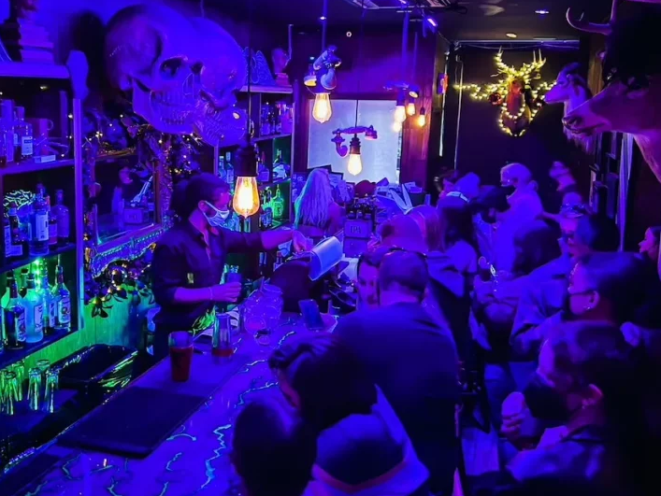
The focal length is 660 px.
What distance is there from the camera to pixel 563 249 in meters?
4.88

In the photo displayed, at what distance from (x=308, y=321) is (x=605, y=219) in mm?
1876

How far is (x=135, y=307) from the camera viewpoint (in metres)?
4.94

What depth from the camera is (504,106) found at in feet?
38.7

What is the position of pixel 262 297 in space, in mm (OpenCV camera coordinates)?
(-350, 251, 3371)

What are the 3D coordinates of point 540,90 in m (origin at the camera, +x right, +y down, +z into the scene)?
(3.61, -2.74, 11.65)

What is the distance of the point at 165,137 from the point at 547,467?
11.5 feet

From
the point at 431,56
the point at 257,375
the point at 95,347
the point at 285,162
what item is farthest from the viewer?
the point at 431,56

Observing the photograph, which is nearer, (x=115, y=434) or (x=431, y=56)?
(x=115, y=434)

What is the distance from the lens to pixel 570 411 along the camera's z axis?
2.21 m

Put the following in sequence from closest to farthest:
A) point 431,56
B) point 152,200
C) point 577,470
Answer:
point 577,470 < point 152,200 < point 431,56

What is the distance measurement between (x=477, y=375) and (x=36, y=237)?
2.96 metres

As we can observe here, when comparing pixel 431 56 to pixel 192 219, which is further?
pixel 431 56

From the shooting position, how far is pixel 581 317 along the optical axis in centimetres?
309

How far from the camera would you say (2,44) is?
3027mm

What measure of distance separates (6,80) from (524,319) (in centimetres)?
318

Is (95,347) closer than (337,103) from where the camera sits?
Yes

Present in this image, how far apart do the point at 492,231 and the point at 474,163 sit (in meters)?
6.12

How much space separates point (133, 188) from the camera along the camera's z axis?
15.4 ft

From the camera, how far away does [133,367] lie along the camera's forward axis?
3.66m

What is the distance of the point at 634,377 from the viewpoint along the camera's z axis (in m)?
2.18

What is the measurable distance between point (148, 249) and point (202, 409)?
246cm

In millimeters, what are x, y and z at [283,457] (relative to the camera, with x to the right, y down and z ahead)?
(-103, 452, 1452)
